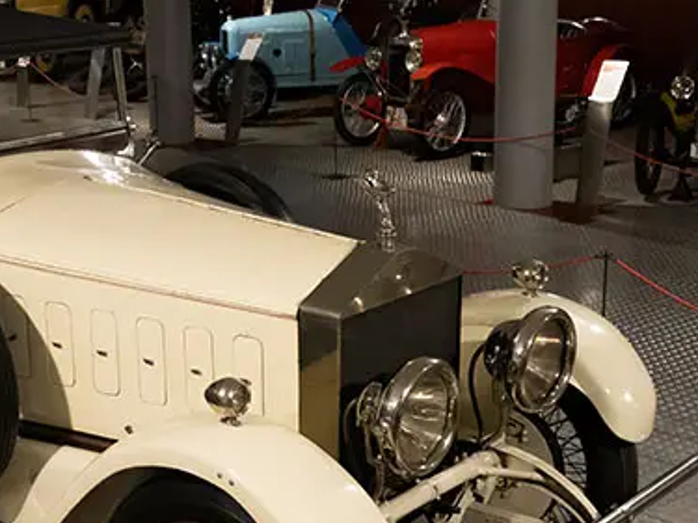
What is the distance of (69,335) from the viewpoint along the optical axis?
375 centimetres

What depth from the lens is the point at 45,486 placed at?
3759 mm

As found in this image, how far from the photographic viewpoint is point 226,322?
3.45m

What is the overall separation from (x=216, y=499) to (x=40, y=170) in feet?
5.53

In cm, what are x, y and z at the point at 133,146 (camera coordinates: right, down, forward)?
(-77, -41, 481)

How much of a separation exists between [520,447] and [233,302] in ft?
3.28

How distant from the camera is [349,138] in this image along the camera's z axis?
12.1 m

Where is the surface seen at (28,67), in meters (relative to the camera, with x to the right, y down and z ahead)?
(-3.64, -2.19, 15.38)

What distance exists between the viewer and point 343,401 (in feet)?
11.0

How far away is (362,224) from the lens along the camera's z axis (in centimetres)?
898

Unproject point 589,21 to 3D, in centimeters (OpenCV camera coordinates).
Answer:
(220, -219, 1265)

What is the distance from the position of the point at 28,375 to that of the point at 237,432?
1018 millimetres

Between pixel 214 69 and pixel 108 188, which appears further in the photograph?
pixel 214 69

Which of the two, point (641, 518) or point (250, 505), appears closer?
point (250, 505)

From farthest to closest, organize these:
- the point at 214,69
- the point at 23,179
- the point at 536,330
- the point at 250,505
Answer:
1. the point at 214,69
2. the point at 23,179
3. the point at 536,330
4. the point at 250,505

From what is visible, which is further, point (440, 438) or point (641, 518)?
point (641, 518)

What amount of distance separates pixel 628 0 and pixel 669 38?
1.93 feet

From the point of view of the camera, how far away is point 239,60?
12.2 metres

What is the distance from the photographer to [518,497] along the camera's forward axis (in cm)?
386

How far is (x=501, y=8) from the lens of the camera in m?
9.34

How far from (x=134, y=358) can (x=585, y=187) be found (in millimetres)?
5964

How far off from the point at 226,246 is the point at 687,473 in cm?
146

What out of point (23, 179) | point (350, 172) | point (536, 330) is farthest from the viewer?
point (350, 172)
